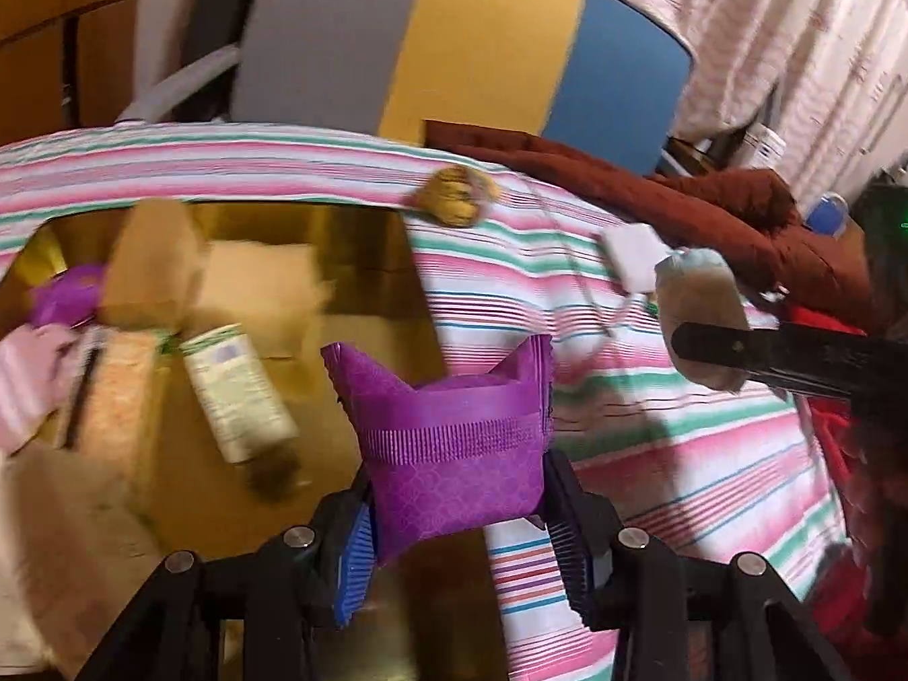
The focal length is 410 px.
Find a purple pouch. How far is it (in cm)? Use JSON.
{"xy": [453, 450], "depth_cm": 9.2}
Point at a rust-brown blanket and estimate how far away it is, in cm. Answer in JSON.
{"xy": [756, 243], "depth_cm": 44.9}
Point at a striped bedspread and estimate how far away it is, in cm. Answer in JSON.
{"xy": [722, 474], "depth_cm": 26.0}
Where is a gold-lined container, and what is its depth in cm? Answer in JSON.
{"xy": [415, 672], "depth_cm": 13.6}
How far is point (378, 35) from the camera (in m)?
0.69
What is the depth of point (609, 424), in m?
0.26
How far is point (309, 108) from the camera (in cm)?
77.8
